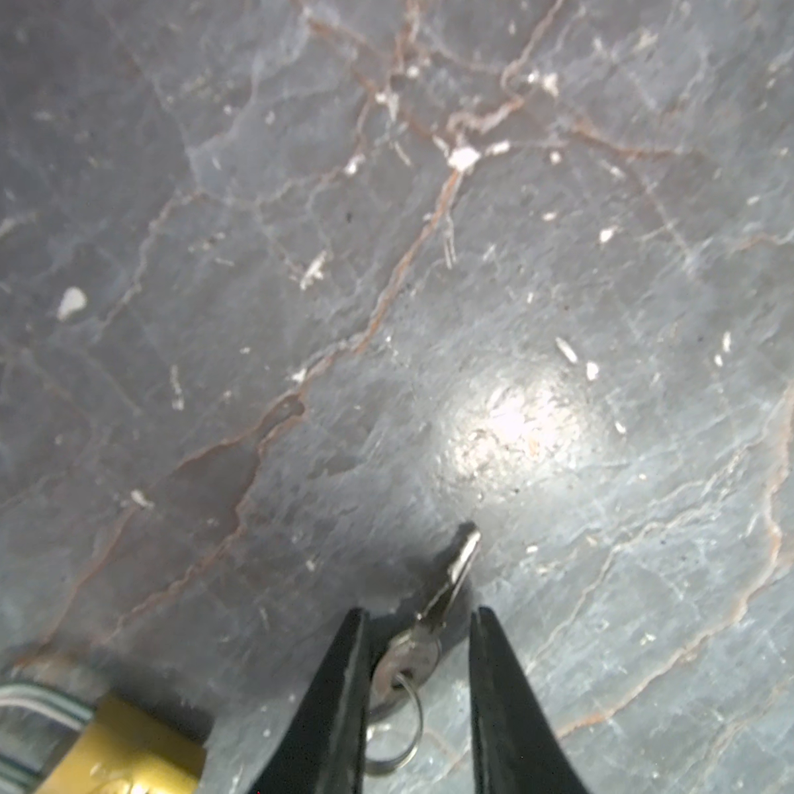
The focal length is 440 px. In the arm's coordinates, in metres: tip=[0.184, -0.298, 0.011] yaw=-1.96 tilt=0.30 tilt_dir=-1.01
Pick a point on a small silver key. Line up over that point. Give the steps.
Small silver key: at (455, 564)
Going straight down, the gripper lands at: (409, 627)
Offset right in the picture ~ 0.010 m
Offset up in the picture ~ 0.012 m
Picture right, in the arm's axes = (cos(yaw), sin(yaw)) = (cos(-1.96), sin(-1.96)) = (-0.379, -0.925)
Picture up, in the arm's axes = (-sin(yaw), cos(yaw)) = (0.925, -0.379)
Move = offset right * picture right + offset up * picture up = 0.010 * (-0.379, -0.925) + 0.012 * (0.925, -0.379) = (0.007, -0.014) m
New position = tip + move = (0.184, -0.298) + (0.007, -0.014) = (0.191, -0.312) m
Length of the move = sqrt(0.007**2 + (-0.014)**2) = 0.016 m
Lined up to begin with (within 0.02 m)? 0.016 < 0.02, so yes
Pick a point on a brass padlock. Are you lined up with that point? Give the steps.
Brass padlock: at (118, 746)
Going straight down, the gripper lands at: (409, 627)
Offset right in the picture ~ -0.057 m
Offset up in the picture ~ -0.011 m
Picture right, in the arm's axes = (cos(yaw), sin(yaw)) = (cos(-1.96), sin(-1.96)) = (-0.379, -0.925)
Picture up, in the arm's axes = (-sin(yaw), cos(yaw)) = (0.925, -0.379)
Move = offset right * picture right + offset up * picture up = -0.057 * (-0.379, -0.925) + (-0.011) * (0.925, -0.379) = (0.011, 0.057) m
New position = tip + move = (0.184, -0.298) + (0.011, 0.057) = (0.195, -0.241) m
Length of the move = sqrt(0.011**2 + 0.057**2) = 0.058 m
Lined up (within 0.02 m)? 0.058 >= 0.02, so no
